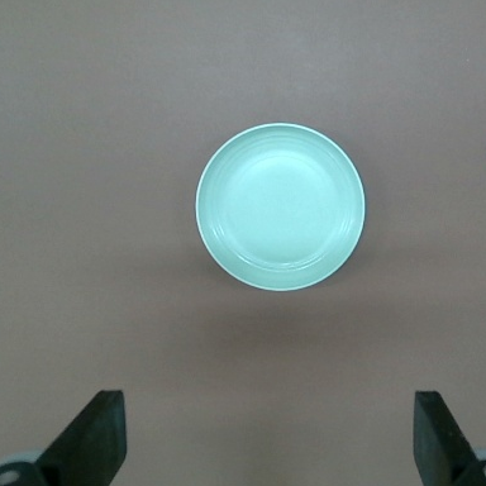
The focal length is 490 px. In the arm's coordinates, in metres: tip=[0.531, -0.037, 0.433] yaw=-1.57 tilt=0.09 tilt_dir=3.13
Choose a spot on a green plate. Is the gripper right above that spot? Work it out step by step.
Green plate: at (279, 206)
Spot straight below the gripper: (293, 202)
Offset right in the picture ~ -0.017 m
Offset up in the picture ~ -0.004 m
Picture right, in the arm's axes = (cos(yaw), sin(yaw)) = (cos(-1.57), sin(-1.57)) = (0.001, -1.000)
Picture up, in the arm's axes = (-sin(yaw), cos(yaw)) = (1.000, 0.001)
Move = offset right * picture right + offset up * picture up = -0.017 * (0.001, -1.000) + (-0.004) * (1.000, 0.001) = (-0.004, 0.017) m
Target = tip + move = (0.531, -0.037) + (-0.004, 0.017) = (0.527, -0.020) m
Length of the move = sqrt((-0.004)**2 + 0.017**2) = 0.017 m
Lined up (within 0.02 m)? 0.017 < 0.02, so yes
